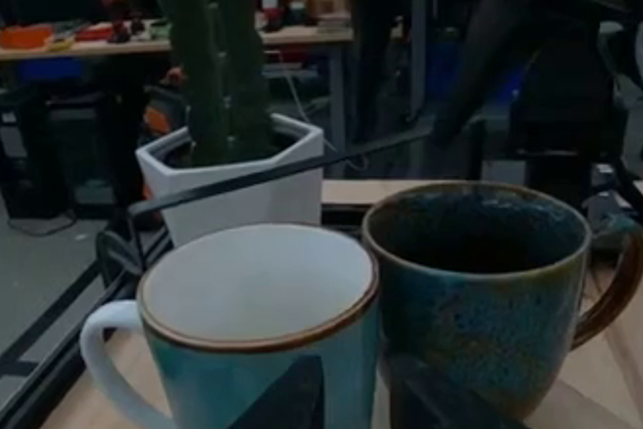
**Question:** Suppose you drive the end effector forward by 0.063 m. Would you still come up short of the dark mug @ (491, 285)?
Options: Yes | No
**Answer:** Yes

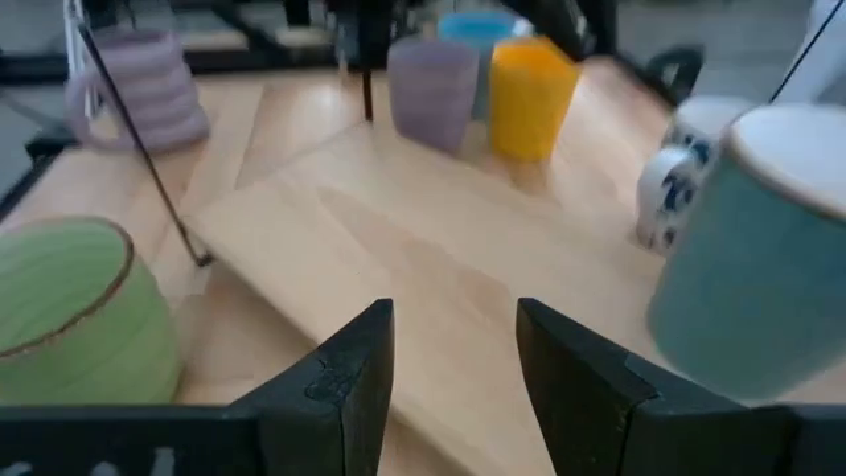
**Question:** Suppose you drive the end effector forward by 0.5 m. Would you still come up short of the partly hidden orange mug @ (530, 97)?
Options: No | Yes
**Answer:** No

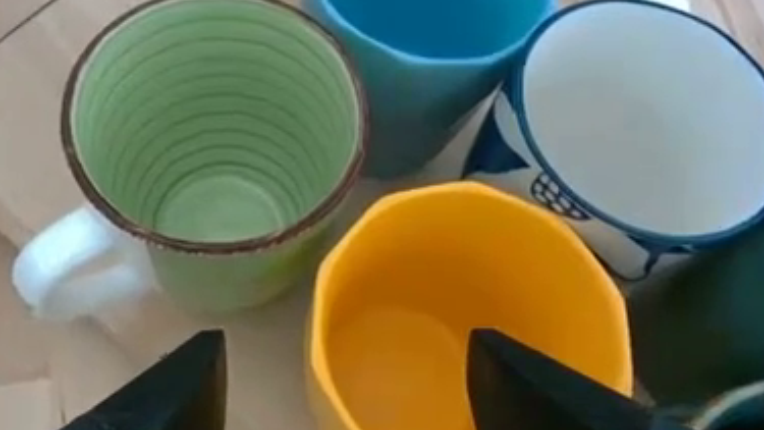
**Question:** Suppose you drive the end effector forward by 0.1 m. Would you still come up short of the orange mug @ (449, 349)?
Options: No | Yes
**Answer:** Yes

